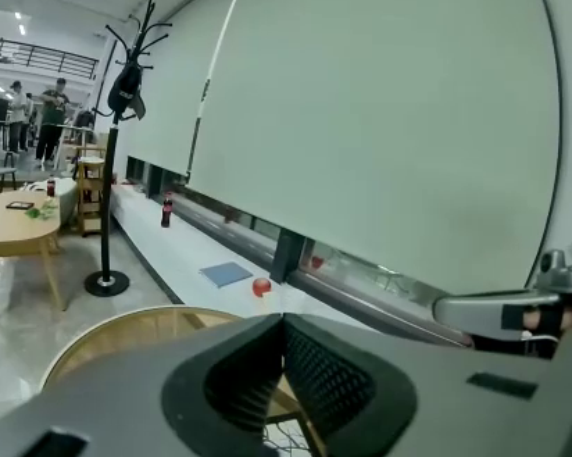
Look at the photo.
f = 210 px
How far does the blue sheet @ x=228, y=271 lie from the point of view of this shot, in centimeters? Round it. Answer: 99
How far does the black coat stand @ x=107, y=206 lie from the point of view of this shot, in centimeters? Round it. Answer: 99
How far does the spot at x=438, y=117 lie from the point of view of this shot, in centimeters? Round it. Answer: 54
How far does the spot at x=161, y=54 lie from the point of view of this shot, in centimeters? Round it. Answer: 161
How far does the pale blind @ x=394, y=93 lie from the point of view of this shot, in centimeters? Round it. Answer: 60
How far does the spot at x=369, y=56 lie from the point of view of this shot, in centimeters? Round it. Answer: 62
